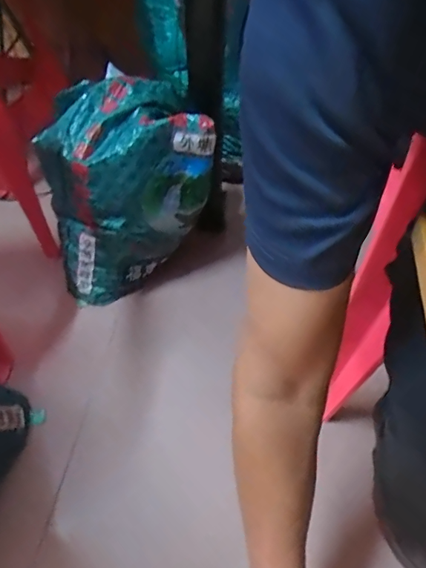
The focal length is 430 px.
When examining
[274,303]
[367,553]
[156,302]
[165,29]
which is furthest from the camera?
[165,29]

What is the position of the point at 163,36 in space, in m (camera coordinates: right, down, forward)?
(-0.136, -0.682, 1.188)

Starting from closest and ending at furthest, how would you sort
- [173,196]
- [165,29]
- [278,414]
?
1. [278,414]
2. [173,196]
3. [165,29]

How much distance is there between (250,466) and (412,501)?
38.6 cm

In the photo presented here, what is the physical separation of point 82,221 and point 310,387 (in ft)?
1.923

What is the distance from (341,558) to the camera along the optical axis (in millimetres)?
585

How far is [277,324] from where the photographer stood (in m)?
0.296

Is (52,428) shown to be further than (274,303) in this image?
Yes

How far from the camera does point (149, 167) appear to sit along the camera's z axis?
0.725 m

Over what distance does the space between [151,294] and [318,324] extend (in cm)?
61.6

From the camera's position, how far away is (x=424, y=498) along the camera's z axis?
1.950 feet

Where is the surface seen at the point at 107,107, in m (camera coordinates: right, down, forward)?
(-0.180, -0.302, 0.738)

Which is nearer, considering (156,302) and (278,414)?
(278,414)

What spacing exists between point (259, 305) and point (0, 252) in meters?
0.983

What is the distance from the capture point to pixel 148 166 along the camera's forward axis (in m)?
0.726

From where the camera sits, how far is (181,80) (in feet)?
4.034

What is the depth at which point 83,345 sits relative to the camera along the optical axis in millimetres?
807

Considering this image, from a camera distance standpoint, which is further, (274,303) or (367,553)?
(367,553)

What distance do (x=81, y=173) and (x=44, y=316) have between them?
772mm

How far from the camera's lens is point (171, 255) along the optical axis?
2.835 ft

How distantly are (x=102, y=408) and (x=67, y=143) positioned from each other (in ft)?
1.497

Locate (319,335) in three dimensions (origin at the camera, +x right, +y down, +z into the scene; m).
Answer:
(0.073, 0.035, 0.295)

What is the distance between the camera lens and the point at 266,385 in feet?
1.036
